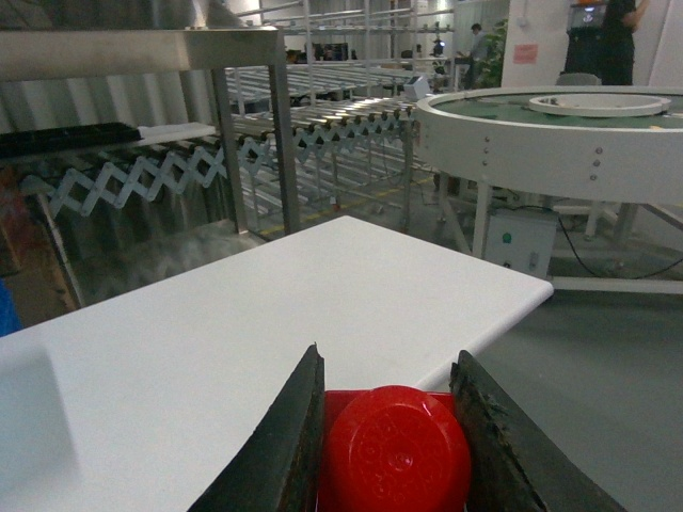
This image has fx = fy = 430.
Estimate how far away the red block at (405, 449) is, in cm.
7.7
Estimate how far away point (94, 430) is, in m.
0.447
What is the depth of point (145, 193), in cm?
161.6
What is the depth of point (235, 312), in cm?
64.9
